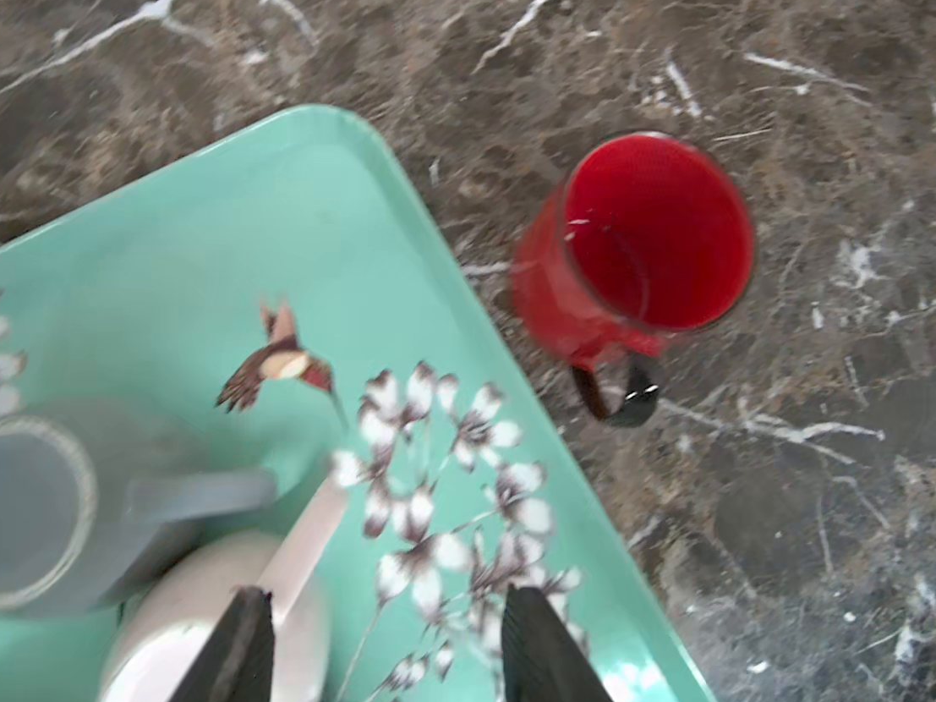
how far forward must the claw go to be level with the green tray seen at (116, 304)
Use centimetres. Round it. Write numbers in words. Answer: Twenty centimetres
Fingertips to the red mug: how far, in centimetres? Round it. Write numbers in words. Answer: Twenty-seven centimetres
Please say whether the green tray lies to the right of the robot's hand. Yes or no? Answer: No
